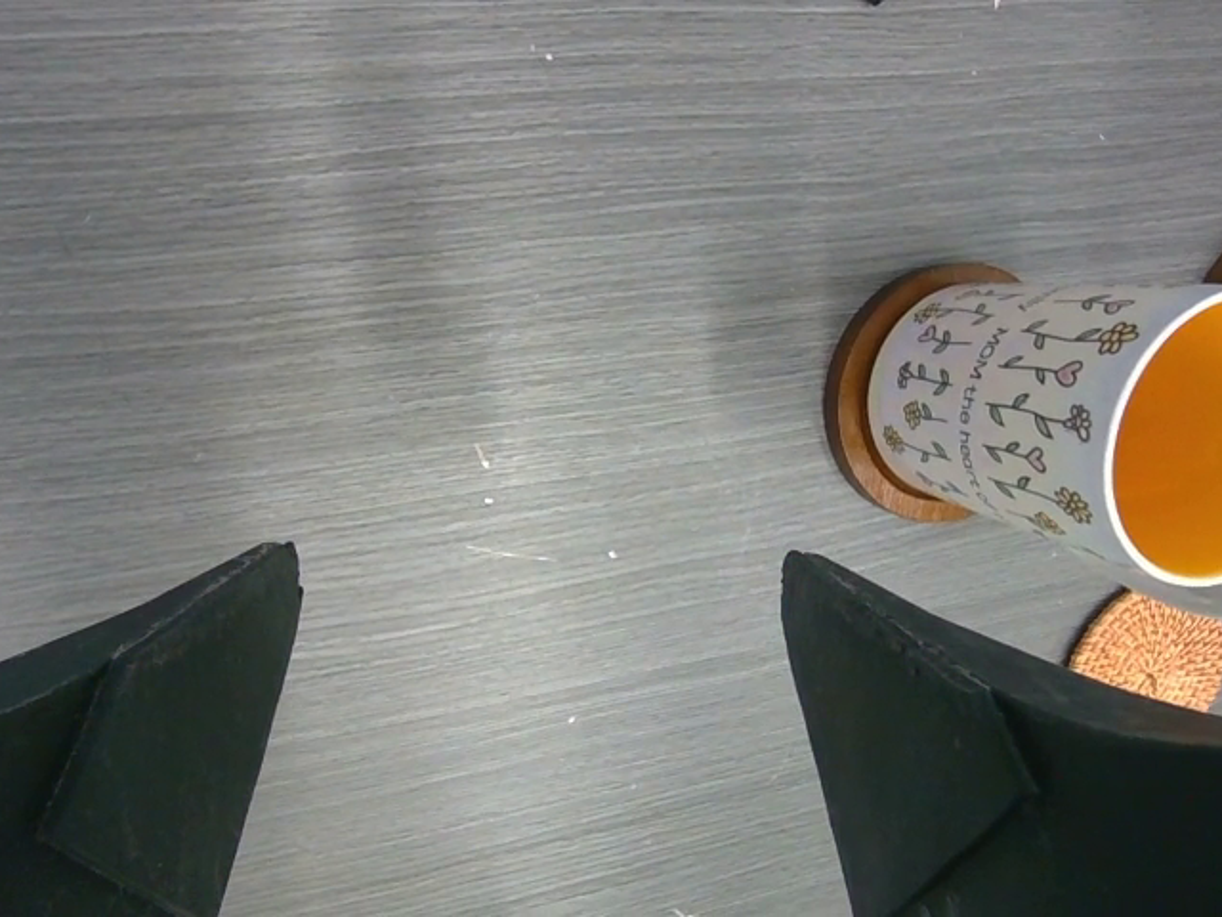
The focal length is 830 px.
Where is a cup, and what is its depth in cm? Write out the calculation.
Pixel: (1032, 396)
Endpoints: (1052, 537), (1165, 288)
Apparent size = √((1165 − 1052)² + (537 − 288)²) = 273 px
Real size ≈ 7.9 cm
Distance from the camera = focal length × real size / apparent size = 830 × 7.9 / 273 = 24.0 cm
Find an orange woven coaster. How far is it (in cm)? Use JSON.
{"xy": [1156, 648], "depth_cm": 40.5}
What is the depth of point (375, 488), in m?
0.307
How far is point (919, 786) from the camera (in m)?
0.094
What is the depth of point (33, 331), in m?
0.271
